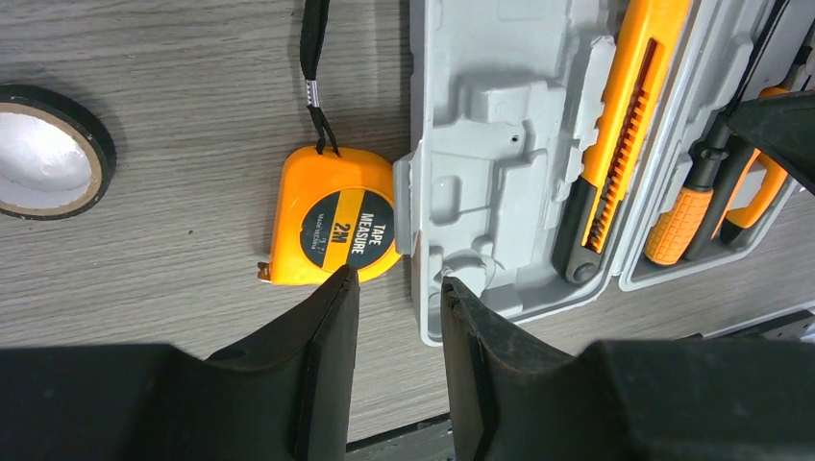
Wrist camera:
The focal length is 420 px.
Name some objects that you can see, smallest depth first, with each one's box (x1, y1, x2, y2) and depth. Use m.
black electrical tape roll: [0, 85, 116, 220]; 0.131 m
orange utility knife: [553, 0, 691, 284]; 0.166 m
orange tape measure: [259, 147, 401, 284]; 0.167 m
gray plastic tool case: [394, 0, 815, 345]; 0.168 m

